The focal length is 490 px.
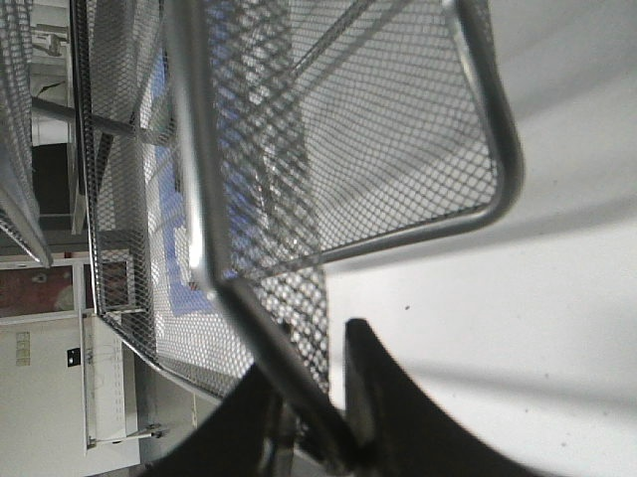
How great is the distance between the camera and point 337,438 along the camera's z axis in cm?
8.1

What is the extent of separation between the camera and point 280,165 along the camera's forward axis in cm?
8.6

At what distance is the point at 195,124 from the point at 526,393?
0.167m

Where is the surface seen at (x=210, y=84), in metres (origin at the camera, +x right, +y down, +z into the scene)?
(-0.014, -0.018, 0.063)

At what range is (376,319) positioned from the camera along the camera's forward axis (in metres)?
0.258

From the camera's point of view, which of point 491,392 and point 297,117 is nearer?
point 297,117

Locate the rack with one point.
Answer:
[328,130]

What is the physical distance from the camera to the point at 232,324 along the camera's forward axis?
6.8 centimetres

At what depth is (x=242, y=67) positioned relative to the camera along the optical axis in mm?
76

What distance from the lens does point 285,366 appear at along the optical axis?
0.245 feet

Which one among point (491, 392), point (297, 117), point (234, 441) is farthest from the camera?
point (491, 392)

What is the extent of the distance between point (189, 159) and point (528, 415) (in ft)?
0.556

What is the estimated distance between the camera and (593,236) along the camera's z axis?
0.511 ft

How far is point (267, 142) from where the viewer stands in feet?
0.272

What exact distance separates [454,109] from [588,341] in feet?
0.332

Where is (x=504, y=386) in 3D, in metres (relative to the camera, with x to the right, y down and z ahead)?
(0.072, 0.061, 0.189)

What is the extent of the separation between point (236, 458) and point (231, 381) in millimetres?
246

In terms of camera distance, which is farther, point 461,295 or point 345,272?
point 345,272
